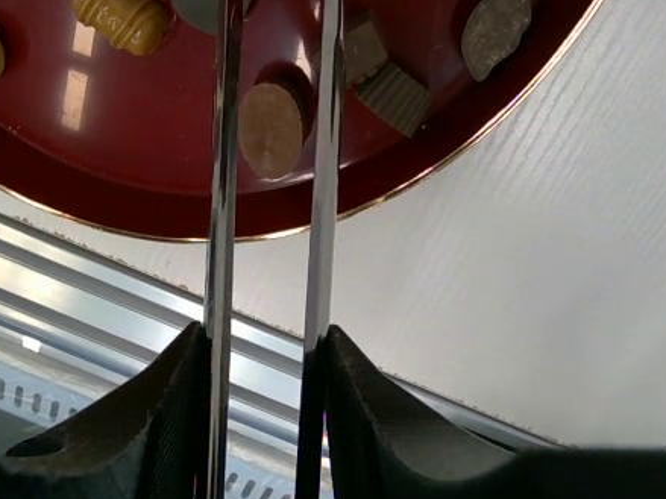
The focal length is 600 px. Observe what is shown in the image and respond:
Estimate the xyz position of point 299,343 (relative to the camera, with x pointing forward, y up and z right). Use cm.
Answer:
(28.7, -4.6, -1.7)

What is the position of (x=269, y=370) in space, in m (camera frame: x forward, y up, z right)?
(0.297, -0.061, -0.032)

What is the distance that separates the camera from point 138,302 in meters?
0.284

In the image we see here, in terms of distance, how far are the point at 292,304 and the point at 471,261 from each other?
0.082m

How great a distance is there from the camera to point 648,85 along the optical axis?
21.6 cm

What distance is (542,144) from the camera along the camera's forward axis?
0.751ft

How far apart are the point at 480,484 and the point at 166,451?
0.044 meters

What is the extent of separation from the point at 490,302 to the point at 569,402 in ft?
0.223

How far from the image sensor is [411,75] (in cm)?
21.8

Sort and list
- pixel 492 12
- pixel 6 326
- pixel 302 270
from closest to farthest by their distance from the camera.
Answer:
pixel 492 12, pixel 302 270, pixel 6 326

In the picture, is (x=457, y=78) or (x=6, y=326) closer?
(x=457, y=78)

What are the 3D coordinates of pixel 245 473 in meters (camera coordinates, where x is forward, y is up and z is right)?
(0.333, -0.128, -0.050)

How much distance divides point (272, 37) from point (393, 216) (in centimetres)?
8.5

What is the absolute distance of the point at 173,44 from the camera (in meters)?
0.219

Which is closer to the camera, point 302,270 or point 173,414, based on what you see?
point 173,414

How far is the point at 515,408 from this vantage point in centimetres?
29.2

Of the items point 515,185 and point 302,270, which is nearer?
point 515,185

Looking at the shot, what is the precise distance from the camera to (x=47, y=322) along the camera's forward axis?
29.5cm

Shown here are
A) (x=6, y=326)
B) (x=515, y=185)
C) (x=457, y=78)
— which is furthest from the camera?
(x=6, y=326)

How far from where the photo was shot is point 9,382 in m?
0.318

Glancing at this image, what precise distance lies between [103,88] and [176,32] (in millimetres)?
39

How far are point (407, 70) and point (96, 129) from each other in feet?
0.416

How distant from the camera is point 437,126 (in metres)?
0.216
